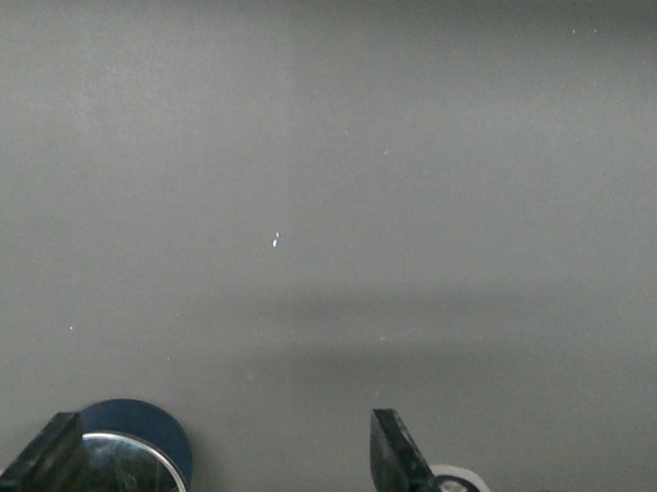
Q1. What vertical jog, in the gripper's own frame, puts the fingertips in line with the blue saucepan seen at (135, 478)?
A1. down by 18.0 centimetres

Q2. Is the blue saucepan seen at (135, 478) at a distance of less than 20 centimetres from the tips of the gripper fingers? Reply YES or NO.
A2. NO

